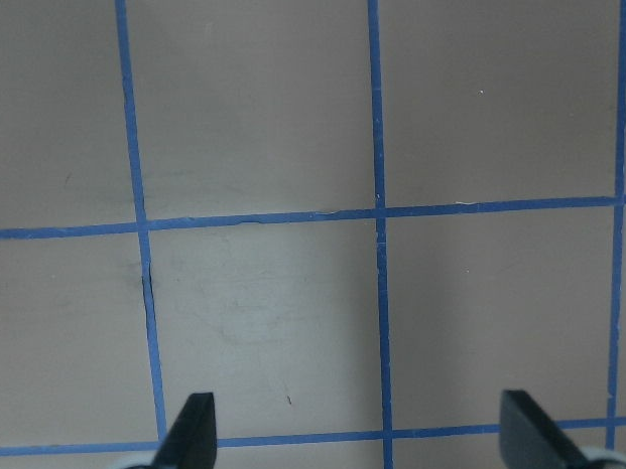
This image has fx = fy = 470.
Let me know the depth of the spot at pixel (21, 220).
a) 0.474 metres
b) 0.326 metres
a
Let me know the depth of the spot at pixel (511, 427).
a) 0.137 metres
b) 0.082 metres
a
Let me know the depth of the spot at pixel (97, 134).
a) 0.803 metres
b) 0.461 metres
b
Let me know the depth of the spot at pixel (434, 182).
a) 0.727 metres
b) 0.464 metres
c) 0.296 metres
b
